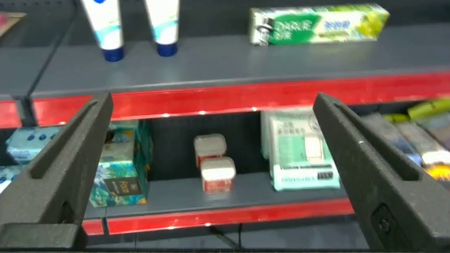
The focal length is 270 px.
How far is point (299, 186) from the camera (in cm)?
69.9
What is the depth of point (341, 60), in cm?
41.3
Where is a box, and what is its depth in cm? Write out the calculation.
Location: (341, 23)
Edges: (250, 27), (385, 22)
Size in pixels = sqrt((385 - 250)^2 + (27 - 22)^2) = 135 px
Actual size ≈ 22.5 cm
Distance from the camera = focal length * actual size / size in pixels = 270 * 22.5 / 135 = 45.0 cm
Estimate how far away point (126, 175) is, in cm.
59.9
